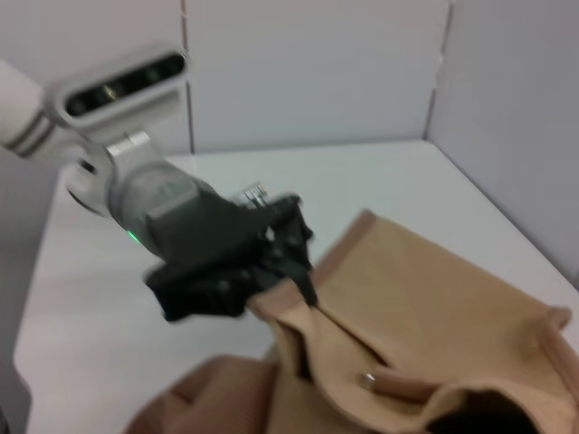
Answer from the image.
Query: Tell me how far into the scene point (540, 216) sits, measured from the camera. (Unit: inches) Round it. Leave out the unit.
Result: 28
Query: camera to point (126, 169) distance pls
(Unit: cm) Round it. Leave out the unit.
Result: 38
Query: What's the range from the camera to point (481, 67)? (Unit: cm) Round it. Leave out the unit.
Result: 79
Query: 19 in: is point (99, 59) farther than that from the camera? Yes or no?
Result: yes
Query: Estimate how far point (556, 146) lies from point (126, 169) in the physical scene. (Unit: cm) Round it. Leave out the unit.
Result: 51
